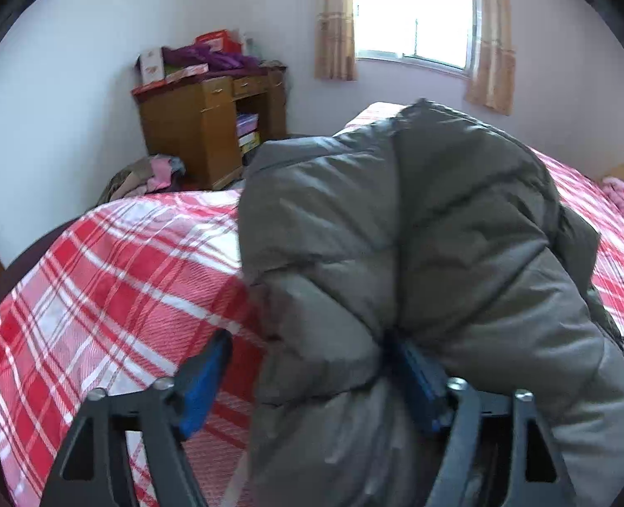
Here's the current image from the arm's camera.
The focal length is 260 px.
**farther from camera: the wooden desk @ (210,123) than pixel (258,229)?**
yes

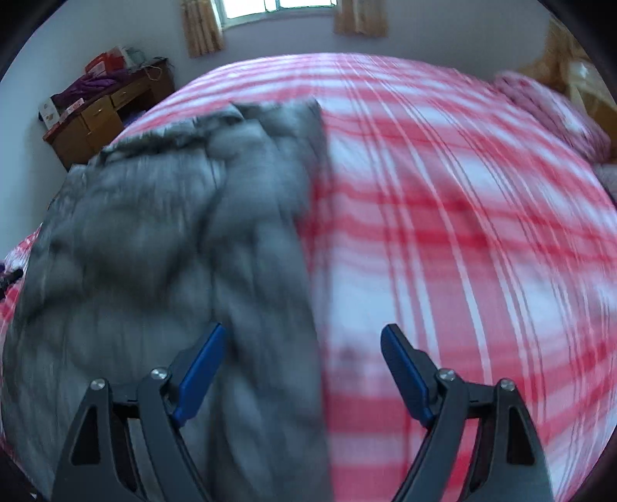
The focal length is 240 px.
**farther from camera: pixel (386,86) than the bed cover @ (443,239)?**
yes

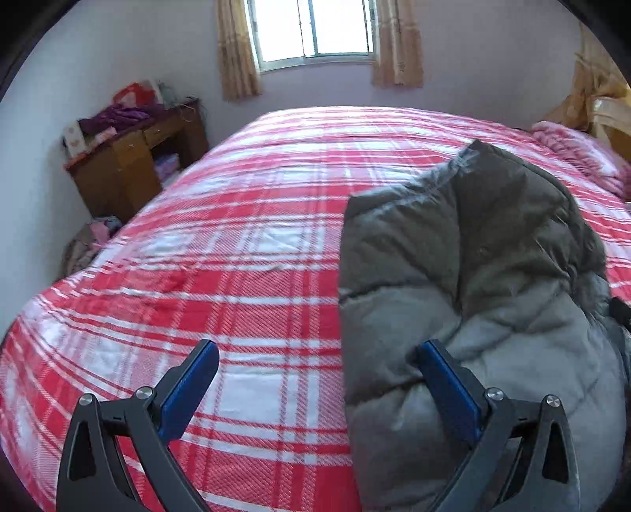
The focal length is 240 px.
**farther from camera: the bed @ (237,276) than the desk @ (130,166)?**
no

